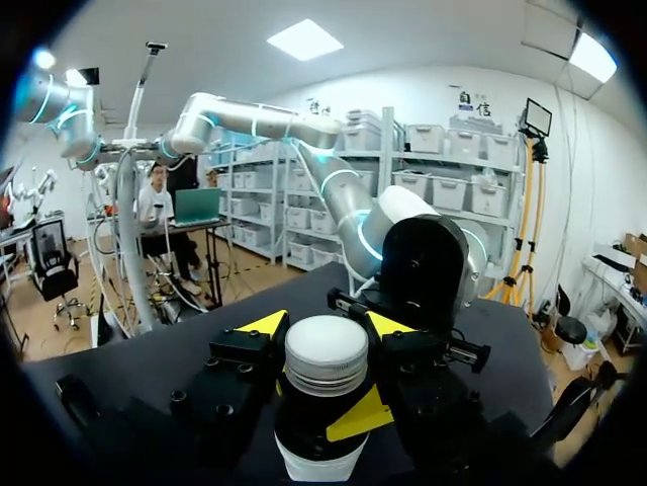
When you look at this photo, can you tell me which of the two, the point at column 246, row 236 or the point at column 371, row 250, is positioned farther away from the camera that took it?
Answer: The point at column 246, row 236
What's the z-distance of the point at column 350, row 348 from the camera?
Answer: About 0.3 feet
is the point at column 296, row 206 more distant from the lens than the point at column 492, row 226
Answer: Yes
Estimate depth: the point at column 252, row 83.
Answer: About 8.5 feet
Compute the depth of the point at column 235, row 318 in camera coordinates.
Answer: About 1.3 feet
